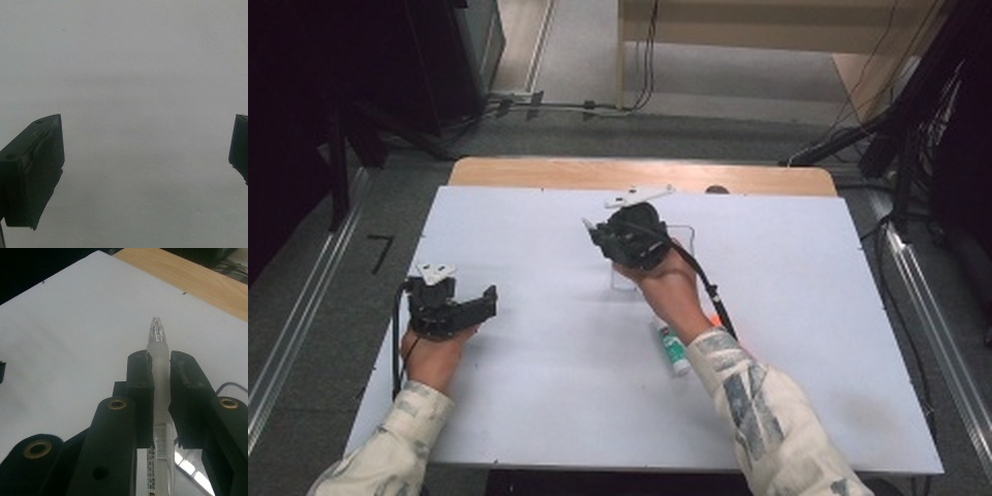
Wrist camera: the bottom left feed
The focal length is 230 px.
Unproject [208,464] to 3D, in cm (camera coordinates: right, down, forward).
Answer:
(2.8, 3.1, 7.3)

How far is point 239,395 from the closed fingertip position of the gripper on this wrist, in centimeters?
16.0

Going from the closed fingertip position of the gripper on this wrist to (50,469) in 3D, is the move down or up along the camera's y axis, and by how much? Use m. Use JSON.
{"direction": "down", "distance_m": 0.016}

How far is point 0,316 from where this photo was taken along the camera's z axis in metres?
0.351

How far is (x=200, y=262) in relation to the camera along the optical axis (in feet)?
4.482

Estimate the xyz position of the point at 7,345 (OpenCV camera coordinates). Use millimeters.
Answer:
(-154, -35, 314)

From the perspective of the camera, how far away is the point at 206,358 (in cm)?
26.3

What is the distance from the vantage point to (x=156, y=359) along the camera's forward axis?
0.100 meters

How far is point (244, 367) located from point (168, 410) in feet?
0.651

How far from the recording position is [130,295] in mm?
341

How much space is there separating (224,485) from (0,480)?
2.24 inches

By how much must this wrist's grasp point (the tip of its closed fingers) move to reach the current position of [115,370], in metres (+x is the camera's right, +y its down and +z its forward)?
(-0.028, -0.008, 0.158)

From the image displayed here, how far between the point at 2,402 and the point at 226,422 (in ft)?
0.858

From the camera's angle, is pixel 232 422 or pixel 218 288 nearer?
pixel 232 422

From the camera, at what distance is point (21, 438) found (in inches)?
9.31

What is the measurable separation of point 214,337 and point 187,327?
0.038 metres

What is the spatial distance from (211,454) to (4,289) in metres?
0.658

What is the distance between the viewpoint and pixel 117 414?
0.070 m

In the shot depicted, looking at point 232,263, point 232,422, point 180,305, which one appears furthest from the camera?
point 232,263

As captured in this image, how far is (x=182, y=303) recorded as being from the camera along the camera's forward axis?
31.9 cm

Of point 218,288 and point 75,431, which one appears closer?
point 75,431

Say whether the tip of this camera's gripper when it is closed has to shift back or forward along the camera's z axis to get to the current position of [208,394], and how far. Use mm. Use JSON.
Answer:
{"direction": "back", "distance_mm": 35}

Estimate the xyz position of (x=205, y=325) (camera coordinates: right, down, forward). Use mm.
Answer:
(109, -63, 291)

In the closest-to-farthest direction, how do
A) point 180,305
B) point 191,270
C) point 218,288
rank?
point 180,305
point 218,288
point 191,270

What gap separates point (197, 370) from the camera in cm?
8.8

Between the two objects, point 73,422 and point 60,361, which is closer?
point 73,422

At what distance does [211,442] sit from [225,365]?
8.13 inches
